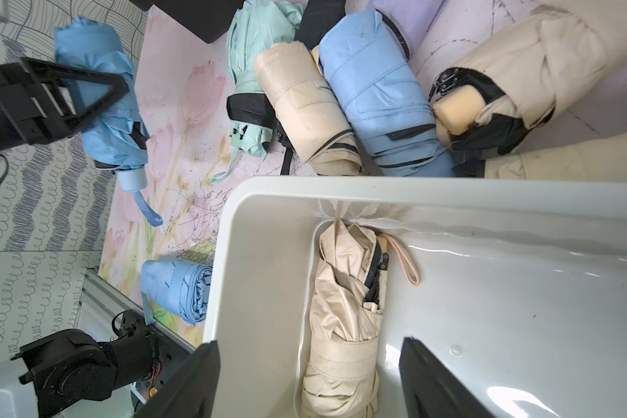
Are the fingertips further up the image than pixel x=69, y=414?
yes

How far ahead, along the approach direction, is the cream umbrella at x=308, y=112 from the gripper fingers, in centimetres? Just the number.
17.4

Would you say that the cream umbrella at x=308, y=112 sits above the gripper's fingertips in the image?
yes

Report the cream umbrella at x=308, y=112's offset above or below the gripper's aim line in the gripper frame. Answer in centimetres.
up 5.9

